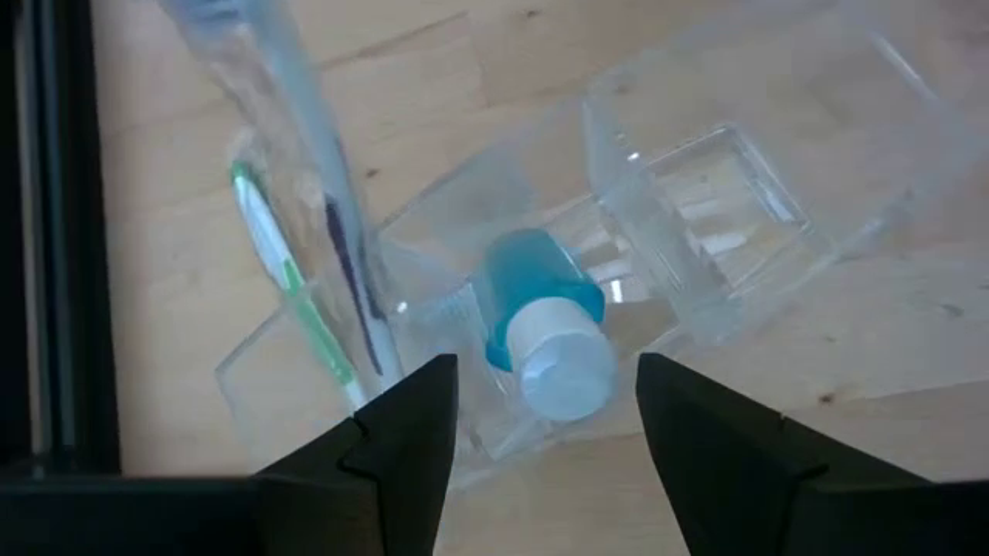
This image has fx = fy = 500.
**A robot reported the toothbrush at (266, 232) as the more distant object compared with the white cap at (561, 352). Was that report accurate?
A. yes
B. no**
A

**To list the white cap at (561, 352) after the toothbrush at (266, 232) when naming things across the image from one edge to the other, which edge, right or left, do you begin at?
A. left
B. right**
A

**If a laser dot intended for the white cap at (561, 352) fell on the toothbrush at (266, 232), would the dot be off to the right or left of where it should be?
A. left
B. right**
A

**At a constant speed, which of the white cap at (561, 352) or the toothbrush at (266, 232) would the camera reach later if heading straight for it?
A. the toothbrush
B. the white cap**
A

